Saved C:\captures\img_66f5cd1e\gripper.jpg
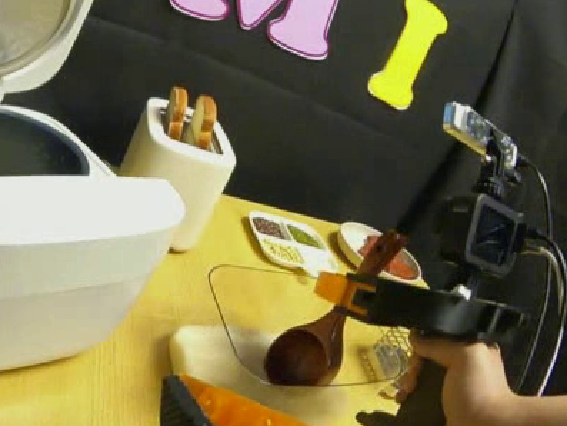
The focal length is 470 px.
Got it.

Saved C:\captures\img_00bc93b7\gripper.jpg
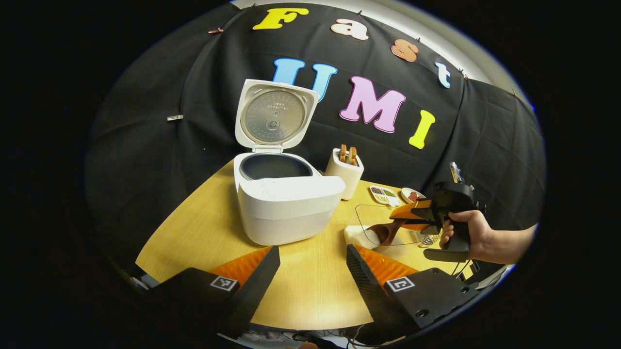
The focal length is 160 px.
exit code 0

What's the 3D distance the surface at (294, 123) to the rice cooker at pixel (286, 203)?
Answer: 34.1 cm
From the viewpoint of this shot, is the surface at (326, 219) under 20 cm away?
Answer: no
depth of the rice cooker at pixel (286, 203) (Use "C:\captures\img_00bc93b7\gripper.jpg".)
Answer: 26.0 cm
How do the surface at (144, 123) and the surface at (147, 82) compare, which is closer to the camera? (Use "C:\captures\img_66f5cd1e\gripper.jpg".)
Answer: the surface at (144, 123)
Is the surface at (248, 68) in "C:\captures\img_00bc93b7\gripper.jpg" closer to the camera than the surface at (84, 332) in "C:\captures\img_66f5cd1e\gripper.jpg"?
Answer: no
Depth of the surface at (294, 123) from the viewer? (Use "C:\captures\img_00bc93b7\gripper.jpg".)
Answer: 48.5 cm
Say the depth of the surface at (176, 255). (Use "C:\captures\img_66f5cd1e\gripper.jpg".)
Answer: 64.1 cm
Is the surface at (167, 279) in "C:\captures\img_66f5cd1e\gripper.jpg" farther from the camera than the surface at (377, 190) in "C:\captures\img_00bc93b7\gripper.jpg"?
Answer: no
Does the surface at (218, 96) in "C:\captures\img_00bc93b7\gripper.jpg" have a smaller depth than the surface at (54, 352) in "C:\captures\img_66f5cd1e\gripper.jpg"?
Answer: no
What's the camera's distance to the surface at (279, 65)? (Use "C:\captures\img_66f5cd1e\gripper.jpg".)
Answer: 89.9 cm
